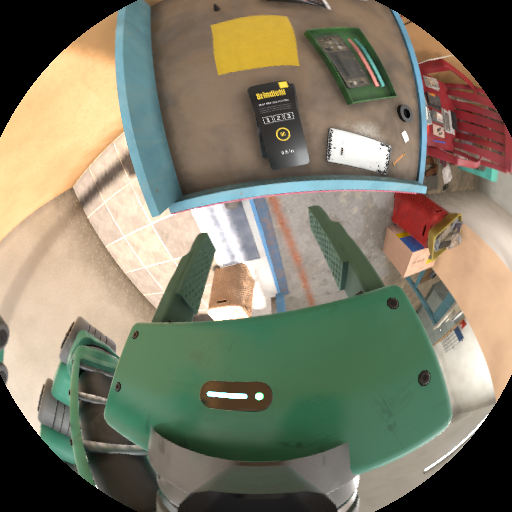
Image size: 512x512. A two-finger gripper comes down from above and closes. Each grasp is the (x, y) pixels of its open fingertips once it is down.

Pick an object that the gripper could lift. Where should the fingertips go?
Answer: [[400, 100], [406, 127]]

